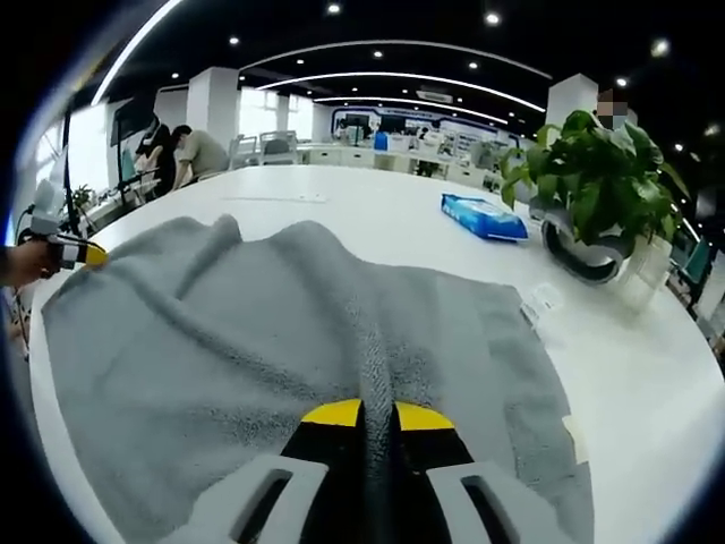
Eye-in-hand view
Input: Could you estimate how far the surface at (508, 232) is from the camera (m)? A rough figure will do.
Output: Looks like 0.35 metres.
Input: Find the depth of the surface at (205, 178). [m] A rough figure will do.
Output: Approximately 1.40 metres.
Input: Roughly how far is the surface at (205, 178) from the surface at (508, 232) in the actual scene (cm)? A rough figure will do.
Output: ~203 centimetres
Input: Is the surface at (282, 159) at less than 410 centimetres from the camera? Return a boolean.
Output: True
